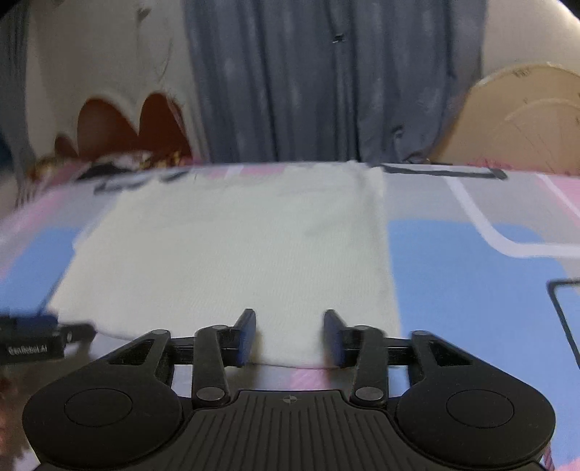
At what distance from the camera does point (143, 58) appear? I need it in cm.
101.2 centimeters
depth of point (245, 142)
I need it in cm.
117.5 centimeters
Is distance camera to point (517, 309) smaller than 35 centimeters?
yes
